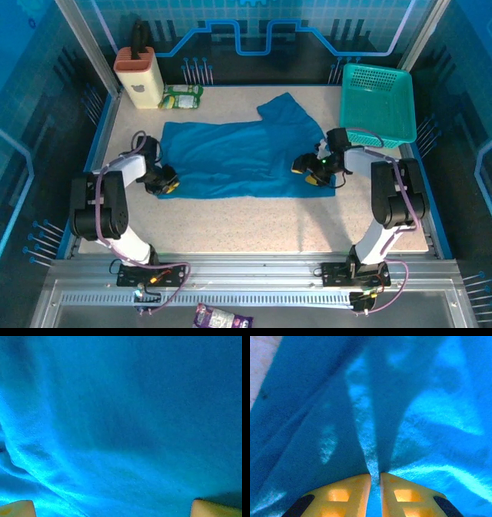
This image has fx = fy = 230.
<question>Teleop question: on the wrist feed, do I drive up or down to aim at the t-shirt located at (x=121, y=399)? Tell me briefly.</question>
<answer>Up from the camera's view.</answer>
